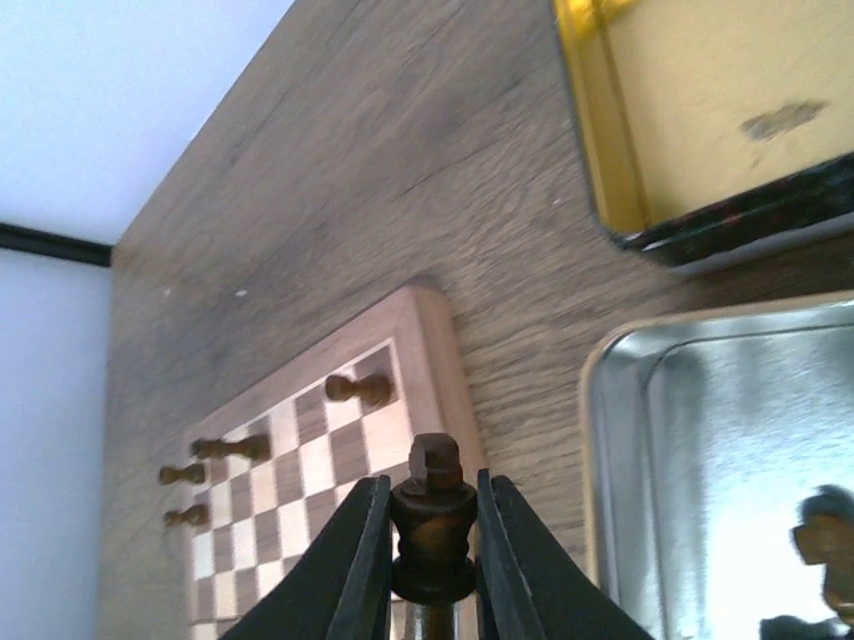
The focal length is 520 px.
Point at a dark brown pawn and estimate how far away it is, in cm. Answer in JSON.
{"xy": [371, 390], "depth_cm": 25.8}
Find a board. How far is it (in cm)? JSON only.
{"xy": [271, 506], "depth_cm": 32.5}
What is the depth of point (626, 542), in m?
0.172
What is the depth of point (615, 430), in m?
0.167
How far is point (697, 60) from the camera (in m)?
0.199
